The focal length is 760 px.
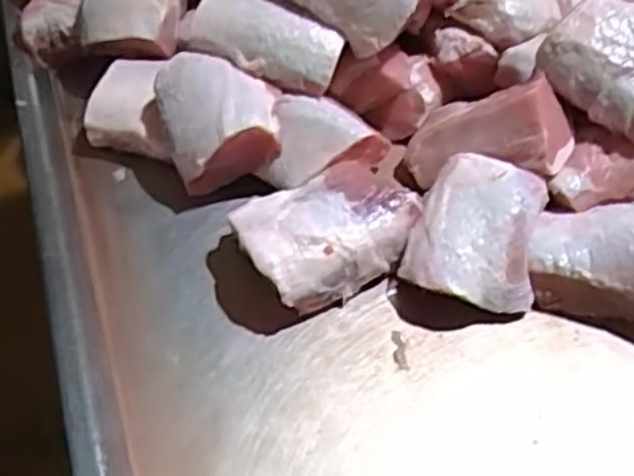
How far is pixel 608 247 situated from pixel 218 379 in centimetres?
37.6

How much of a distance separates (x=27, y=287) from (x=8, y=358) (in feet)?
0.472

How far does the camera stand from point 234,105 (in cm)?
78.2

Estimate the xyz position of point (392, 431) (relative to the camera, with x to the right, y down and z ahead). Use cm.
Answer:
(6.4, 16.3, 64.3)

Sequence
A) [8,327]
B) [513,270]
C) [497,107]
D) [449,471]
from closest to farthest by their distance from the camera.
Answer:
[449,471], [513,270], [497,107], [8,327]

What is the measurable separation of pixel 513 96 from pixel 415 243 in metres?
0.191

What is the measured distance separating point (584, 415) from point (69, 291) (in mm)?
466

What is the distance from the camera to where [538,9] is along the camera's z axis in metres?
0.876

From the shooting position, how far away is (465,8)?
0.861 metres

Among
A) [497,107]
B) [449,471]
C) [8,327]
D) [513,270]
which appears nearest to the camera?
[449,471]

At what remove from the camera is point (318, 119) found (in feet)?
2.630

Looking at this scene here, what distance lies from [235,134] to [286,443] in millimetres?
312

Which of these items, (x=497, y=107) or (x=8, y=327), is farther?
(x=8, y=327)

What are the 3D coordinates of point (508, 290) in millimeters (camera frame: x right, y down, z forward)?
(177, 49, 703)

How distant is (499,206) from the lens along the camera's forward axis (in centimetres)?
72.3

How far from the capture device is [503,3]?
85.5 centimetres

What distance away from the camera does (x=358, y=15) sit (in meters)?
0.790

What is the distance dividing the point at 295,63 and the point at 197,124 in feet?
0.400

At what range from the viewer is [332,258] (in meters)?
0.699

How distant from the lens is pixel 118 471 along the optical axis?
1.967 feet

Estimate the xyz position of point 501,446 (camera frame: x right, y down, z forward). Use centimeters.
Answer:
(15.5, 17.4, 63.7)

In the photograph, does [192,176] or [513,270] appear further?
[192,176]
